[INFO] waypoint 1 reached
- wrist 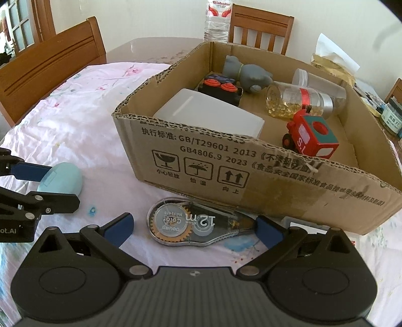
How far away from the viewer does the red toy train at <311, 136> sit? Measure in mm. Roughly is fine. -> 129
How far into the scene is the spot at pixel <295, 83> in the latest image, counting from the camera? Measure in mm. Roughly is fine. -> 235
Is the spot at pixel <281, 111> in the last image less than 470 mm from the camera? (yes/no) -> yes
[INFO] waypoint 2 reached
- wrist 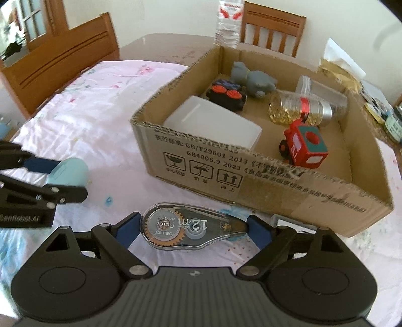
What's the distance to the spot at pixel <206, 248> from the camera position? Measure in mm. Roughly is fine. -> 160
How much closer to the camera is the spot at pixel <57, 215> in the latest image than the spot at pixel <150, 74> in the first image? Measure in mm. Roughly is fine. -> 135
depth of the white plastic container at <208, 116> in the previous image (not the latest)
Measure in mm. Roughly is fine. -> 147
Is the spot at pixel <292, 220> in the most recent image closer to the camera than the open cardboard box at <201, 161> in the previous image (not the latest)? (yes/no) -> no
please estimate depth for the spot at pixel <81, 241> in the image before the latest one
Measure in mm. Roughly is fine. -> 74
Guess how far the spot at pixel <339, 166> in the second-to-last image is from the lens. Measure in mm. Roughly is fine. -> 86
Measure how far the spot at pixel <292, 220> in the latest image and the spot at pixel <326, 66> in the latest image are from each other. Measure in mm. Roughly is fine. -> 436
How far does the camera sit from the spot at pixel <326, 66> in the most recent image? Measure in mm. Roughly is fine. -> 328
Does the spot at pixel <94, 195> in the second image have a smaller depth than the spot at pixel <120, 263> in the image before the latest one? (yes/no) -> no
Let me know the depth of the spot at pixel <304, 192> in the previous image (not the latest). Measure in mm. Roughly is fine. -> 110
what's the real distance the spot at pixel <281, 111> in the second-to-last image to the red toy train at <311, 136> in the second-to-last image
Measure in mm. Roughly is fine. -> 85
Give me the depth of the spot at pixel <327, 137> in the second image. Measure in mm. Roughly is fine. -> 227
